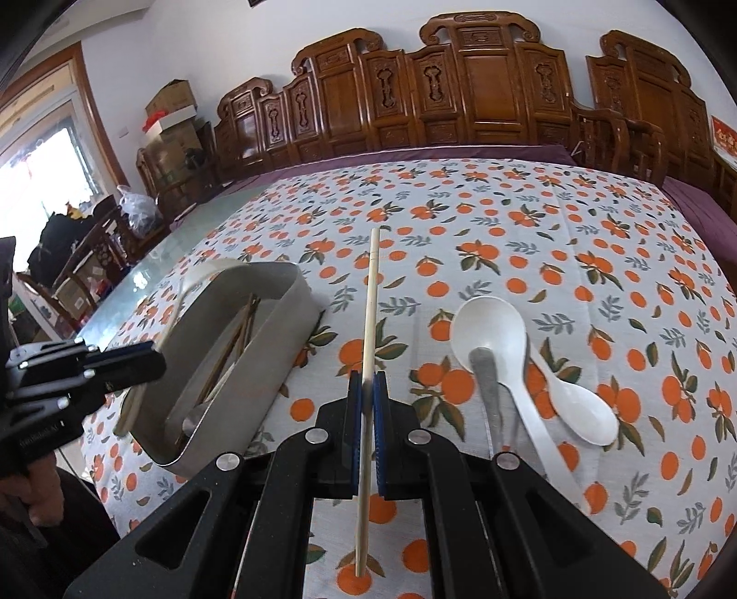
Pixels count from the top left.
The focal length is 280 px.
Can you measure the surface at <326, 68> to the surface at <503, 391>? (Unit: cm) 155.5 cm
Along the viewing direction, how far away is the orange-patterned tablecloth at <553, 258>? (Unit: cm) 25.1 cm
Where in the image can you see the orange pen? not visible
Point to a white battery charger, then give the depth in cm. white battery charger not found
